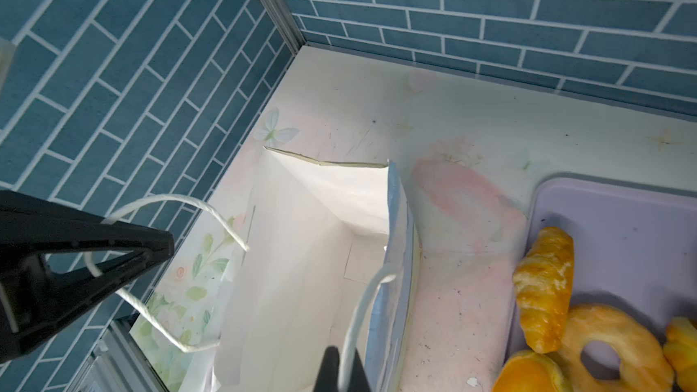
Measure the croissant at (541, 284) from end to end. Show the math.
Actual size: about 13.6 cm
Edges: (537, 352), (546, 227)
Size in pixels = sqrt((546 - 537)^2 + (352 - 227)^2) = 125 px
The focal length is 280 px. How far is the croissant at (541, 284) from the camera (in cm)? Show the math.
Depth = focal length * actual size / size in pixels = 280 * 13.6 / 125 = 30.5 cm
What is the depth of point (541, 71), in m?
0.419
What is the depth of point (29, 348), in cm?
12.7
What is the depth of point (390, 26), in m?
0.504
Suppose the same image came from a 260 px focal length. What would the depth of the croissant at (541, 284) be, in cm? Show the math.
Depth = focal length * actual size / size in pixels = 260 * 13.6 / 125 = 28.3 cm
